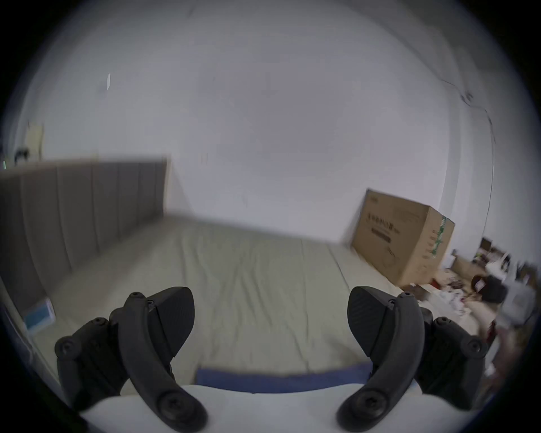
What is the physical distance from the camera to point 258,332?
356mm

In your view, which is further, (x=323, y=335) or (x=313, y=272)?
(x=313, y=272)

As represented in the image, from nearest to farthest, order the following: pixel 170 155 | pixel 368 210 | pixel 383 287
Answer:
pixel 383 287
pixel 170 155
pixel 368 210

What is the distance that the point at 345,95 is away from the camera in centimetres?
91.8

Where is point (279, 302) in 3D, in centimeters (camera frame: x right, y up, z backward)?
(2.9, -28.6, -48.8)

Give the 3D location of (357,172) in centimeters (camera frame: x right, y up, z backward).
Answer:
(68.9, 35.1, -111.8)

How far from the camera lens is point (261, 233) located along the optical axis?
1.06 meters

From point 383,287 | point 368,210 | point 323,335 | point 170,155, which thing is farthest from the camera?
point 368,210

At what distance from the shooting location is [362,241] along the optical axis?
3.707 ft

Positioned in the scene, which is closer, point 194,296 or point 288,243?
point 194,296

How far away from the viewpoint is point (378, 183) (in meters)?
1.16

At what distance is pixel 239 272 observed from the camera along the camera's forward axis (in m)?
0.60

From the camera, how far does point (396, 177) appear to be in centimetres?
115.4

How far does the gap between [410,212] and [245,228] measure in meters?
1.08

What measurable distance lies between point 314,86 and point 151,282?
1.44 m

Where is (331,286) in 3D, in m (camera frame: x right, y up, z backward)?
(0.266, -0.304, -0.634)

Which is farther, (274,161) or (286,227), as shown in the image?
(286,227)

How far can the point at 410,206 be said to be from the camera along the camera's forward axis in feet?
2.38

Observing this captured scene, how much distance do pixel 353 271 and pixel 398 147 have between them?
3.954 ft

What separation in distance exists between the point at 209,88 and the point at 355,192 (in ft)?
4.45

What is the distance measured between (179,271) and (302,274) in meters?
0.52

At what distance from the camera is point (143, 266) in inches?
17.53

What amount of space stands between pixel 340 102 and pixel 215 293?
1.40 meters
